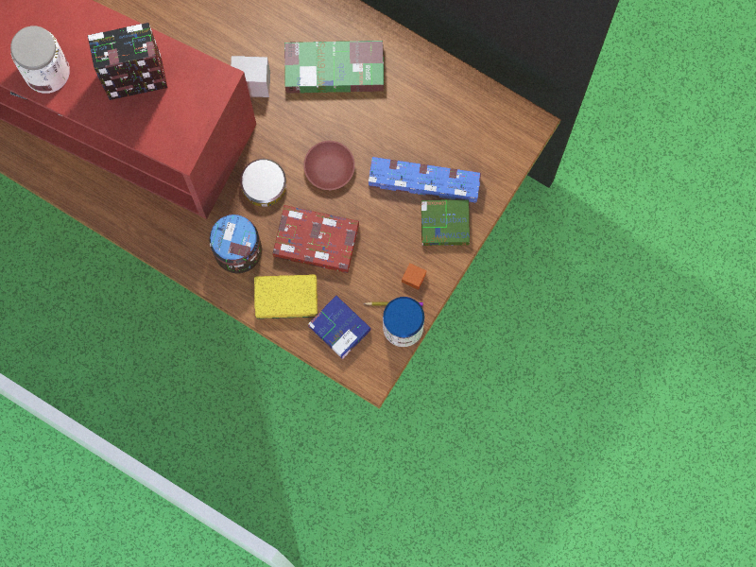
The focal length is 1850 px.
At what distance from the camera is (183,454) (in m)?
4.051

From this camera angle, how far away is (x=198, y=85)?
3.147m

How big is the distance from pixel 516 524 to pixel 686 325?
1.912 feet

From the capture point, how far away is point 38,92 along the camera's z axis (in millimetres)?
3145

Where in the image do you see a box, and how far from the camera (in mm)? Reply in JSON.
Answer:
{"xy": [334, 66], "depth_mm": 3443}

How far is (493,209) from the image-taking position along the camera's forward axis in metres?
3.432

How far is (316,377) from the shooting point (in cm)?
408.4

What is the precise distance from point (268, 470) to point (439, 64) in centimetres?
105.2

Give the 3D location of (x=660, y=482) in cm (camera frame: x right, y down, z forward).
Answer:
(61.5, 43.3, 403.7)

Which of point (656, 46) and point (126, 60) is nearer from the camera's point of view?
point (126, 60)

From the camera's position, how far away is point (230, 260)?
130.25 inches

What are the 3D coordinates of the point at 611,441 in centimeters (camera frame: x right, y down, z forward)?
(51.2, 34.6, 405.5)

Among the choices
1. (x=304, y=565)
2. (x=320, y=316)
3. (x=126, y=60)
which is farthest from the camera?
(x=304, y=565)

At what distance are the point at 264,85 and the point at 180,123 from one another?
310mm

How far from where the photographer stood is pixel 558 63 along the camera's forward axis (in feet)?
11.134

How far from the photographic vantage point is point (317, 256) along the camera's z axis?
3381 millimetres

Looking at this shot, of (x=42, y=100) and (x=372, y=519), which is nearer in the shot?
(x=42, y=100)

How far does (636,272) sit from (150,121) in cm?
140.4
